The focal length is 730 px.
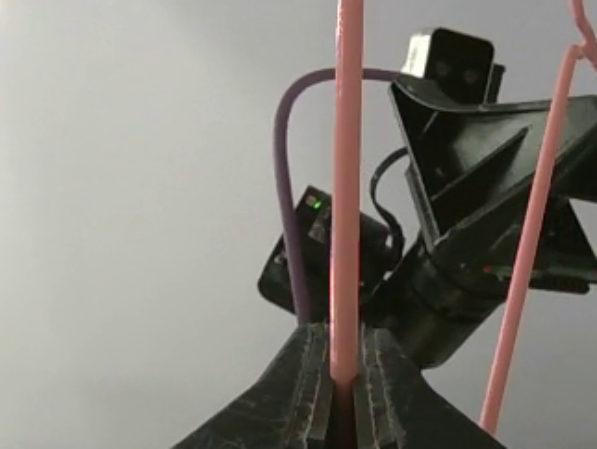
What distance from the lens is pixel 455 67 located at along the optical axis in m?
0.39

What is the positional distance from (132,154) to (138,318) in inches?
7.76

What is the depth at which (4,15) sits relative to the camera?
0.93 m

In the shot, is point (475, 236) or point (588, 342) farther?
point (588, 342)

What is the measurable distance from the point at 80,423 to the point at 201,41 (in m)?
0.49

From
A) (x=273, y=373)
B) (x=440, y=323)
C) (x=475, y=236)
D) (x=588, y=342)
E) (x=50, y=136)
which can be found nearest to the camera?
(x=273, y=373)

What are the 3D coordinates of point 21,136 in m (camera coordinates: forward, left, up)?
(0.934, 0.344, 0.109)

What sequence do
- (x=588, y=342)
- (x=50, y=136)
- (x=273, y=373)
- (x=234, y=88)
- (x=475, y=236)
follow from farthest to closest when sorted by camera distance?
1. (x=50, y=136)
2. (x=234, y=88)
3. (x=588, y=342)
4. (x=475, y=236)
5. (x=273, y=373)

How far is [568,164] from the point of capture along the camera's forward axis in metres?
0.26

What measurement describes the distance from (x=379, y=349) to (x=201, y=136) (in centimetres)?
76.5

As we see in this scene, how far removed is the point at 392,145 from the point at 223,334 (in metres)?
0.30

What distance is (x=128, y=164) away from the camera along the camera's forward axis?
893mm

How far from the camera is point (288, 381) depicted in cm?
10.5

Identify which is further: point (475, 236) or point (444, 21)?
point (444, 21)

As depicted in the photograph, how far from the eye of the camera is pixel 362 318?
40.9 centimetres

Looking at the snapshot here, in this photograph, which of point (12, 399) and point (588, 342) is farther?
point (12, 399)

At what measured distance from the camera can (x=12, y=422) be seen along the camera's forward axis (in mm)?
955

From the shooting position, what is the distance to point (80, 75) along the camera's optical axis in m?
0.90

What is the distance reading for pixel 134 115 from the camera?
88.7 centimetres

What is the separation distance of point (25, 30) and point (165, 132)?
0.23 meters

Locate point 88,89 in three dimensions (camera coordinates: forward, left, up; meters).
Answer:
(0.902, 0.253, 0.162)

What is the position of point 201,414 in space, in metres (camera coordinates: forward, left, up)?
(0.883, 0.116, -0.229)

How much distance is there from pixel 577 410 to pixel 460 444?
2.569 feet
